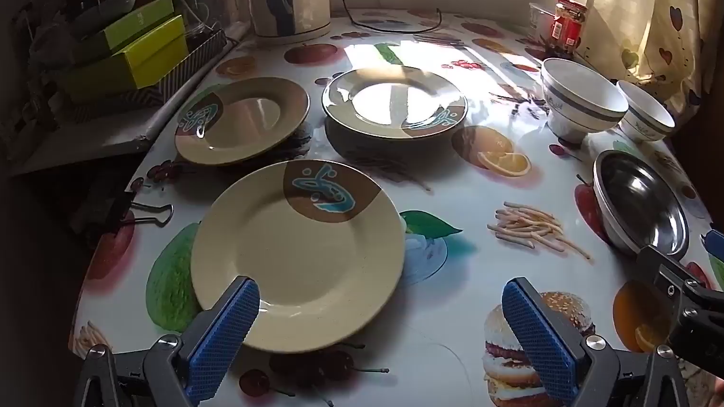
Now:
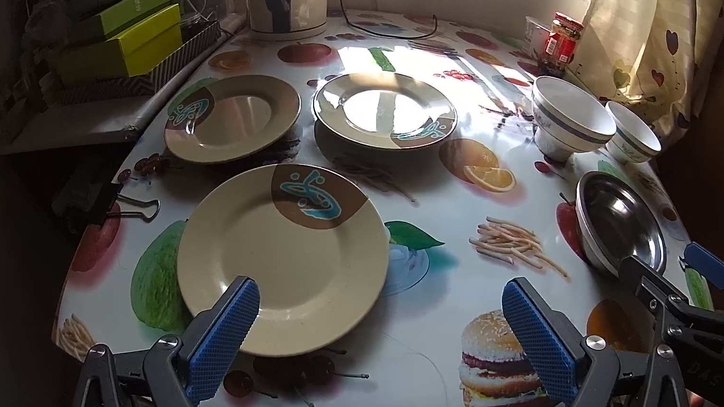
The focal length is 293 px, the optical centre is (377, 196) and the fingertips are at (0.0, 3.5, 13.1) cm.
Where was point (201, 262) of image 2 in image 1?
[215, 263]
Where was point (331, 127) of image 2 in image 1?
[341, 122]
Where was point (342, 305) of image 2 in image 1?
[358, 298]
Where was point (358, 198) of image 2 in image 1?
[372, 189]
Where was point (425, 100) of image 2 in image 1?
[434, 90]
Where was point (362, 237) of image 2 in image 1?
[377, 228]
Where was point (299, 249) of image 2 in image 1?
[313, 244]
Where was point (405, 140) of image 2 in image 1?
[417, 129]
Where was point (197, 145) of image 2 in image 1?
[207, 148]
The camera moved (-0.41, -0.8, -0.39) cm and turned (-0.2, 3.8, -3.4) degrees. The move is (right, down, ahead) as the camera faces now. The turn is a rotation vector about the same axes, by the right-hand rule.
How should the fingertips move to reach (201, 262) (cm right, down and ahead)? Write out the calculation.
Match in image 1: (215, 263)
Lens distortion: too large to triangulate
Estimated depth: about 17.1 cm
Right of the camera: about -12.1 cm
Down from the camera: about 4.5 cm
From the fingertips = (right, down, depth) - fingertips = (-12.1, 4.5, 17.1) - (0.0, 3.5, 13.1) = (-12.1, 1.0, 4.0) cm
Is that point where the fingertips would close? no
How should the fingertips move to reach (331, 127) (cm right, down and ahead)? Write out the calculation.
Match in image 1: (341, 122)
Lens distortion: small
Without the rotation = (341, 122) rotated by (0.2, -3.8, 3.4) degrees = (326, 118)
Parallax in y = 118 - 127 = -9 px, too small to triangulate
Estimated depth: about 25.7 cm
Right of the camera: about -4.2 cm
Down from the camera: about -6.2 cm
From the fingertips = (right, down, depth) - fingertips = (-4.2, -6.2, 25.7) - (0.0, 3.5, 13.1) = (-4.2, -9.7, 12.6) cm
Is that point where the fingertips would close? no
